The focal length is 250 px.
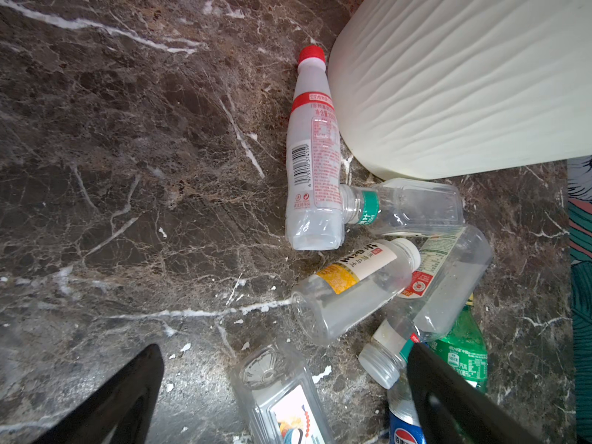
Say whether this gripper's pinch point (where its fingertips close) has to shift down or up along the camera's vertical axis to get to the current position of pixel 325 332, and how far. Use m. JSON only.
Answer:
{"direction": "down", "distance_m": 0.041}

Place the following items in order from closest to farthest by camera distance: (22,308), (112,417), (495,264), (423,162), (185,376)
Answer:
(112,417)
(22,308)
(185,376)
(423,162)
(495,264)

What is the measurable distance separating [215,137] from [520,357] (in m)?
0.60

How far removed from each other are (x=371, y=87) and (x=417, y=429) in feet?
1.09

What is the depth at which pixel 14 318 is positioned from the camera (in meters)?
0.16

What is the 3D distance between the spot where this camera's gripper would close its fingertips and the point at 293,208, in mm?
141

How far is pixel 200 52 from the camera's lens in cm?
23.7

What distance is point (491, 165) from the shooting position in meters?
0.24

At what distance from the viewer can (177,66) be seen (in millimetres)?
226

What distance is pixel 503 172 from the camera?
1.594 ft

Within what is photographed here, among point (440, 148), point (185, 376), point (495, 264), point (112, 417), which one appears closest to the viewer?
point (112, 417)

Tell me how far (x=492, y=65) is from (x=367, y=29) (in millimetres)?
126

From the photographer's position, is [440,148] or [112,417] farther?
[440,148]

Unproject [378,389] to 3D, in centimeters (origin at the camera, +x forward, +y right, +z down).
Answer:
(31.1, 9.8, 18.9)

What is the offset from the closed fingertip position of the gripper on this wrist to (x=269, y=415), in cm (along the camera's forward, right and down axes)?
(8.7, -1.5, 8.4)

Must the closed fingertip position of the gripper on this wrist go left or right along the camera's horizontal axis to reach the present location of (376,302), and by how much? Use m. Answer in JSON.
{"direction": "right", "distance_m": 0.082}

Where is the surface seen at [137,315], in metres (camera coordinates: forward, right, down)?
(0.199, -0.131, 0.072)

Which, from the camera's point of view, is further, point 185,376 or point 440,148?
point 440,148

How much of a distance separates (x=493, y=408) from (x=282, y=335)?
8.28 inches

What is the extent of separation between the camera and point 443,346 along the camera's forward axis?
31.9 centimetres

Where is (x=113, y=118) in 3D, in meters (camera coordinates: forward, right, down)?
(0.199, -0.154, -0.081)

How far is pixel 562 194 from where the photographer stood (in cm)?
59.4

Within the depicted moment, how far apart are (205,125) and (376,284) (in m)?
0.22

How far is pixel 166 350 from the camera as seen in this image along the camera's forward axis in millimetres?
208

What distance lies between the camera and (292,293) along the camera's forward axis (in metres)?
0.25

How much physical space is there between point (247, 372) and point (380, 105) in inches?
10.29
